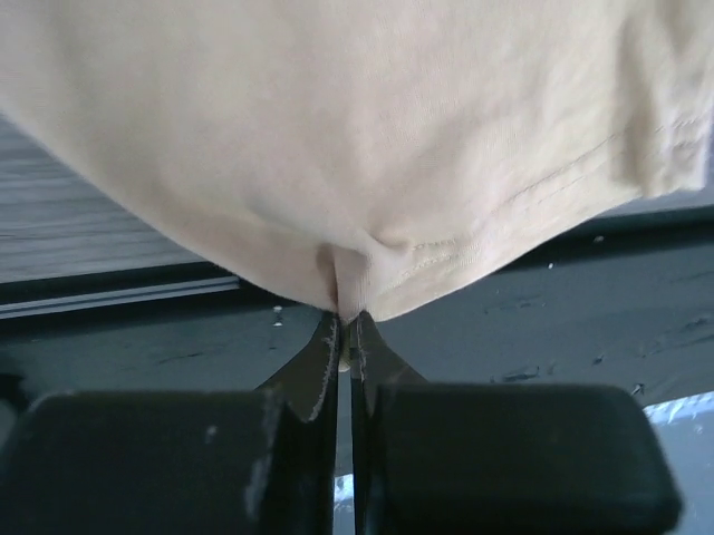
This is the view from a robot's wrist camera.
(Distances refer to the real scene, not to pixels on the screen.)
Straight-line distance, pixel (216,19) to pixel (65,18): 0.03 meters.
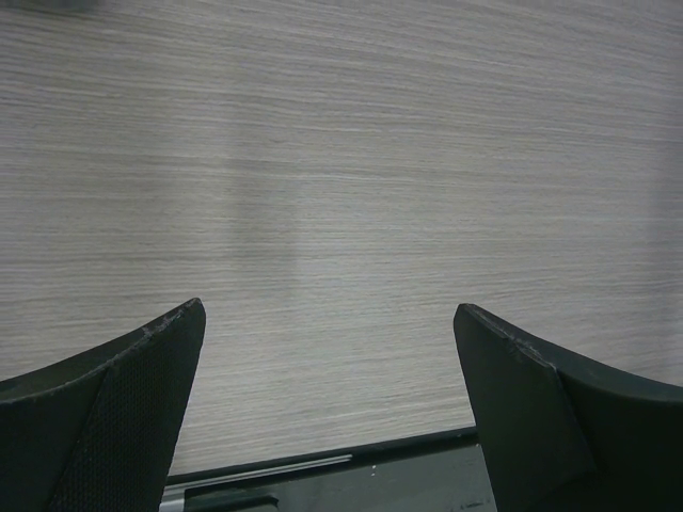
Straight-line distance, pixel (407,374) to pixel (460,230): 0.13 meters.
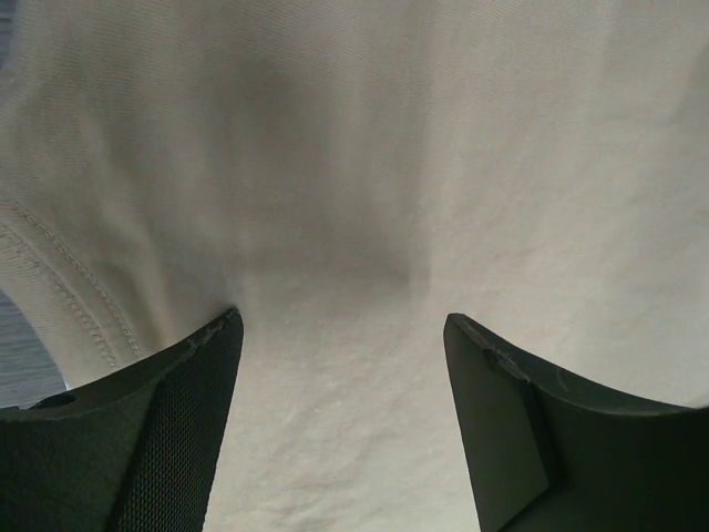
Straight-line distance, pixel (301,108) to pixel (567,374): 0.10 meters.
